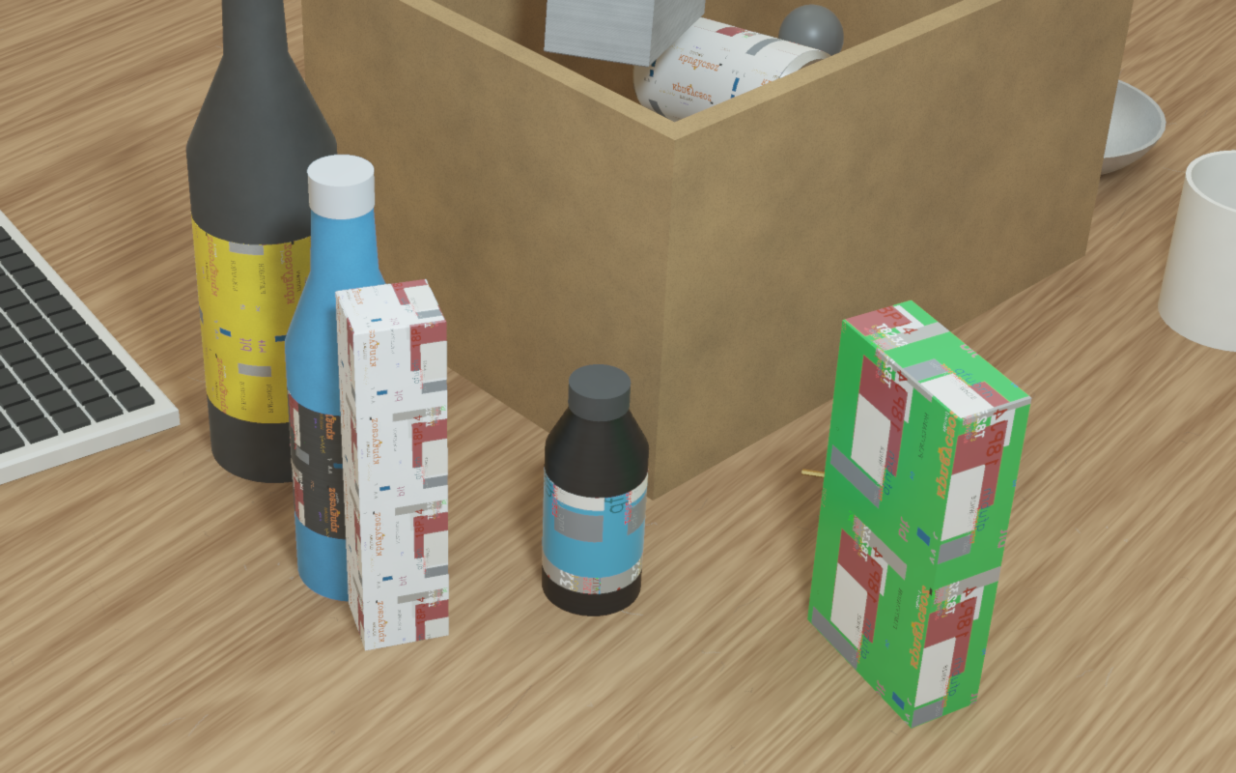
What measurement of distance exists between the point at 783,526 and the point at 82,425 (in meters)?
0.39

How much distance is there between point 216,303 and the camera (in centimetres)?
109.6

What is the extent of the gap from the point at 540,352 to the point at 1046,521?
29.2 centimetres

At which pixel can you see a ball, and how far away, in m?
(813, 29), 1.275 m

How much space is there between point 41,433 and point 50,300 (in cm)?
13.6

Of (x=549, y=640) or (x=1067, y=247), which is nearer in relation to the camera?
(x=549, y=640)

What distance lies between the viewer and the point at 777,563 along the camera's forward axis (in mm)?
1112

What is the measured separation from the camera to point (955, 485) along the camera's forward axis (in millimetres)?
932

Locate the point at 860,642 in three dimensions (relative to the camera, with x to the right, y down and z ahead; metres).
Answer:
(0.118, 0.124, 1.033)

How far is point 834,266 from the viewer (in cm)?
117.9

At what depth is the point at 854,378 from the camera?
3.205ft

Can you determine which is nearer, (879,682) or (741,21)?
(879,682)

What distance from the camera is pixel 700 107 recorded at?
1.27 m

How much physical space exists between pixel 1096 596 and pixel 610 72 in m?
0.52

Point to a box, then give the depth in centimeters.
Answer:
(394, 461), 98.4 centimeters

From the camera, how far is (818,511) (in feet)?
3.77

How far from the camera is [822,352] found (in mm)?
1209

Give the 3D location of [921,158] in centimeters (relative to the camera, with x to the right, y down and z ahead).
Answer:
(17.1, -12.8, 119.5)

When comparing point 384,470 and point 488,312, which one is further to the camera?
point 488,312
